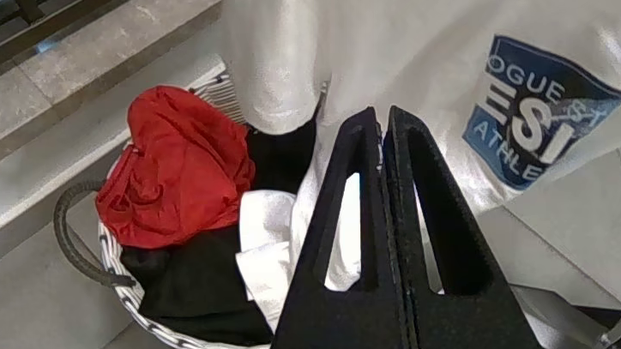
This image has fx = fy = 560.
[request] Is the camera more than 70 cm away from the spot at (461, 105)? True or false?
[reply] false
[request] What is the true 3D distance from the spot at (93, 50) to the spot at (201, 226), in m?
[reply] roughly 0.431 m
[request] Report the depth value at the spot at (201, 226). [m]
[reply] roughly 0.690 m
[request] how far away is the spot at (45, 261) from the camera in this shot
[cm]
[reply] roughly 111.0 cm
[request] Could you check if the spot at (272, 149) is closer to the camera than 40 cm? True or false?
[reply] false
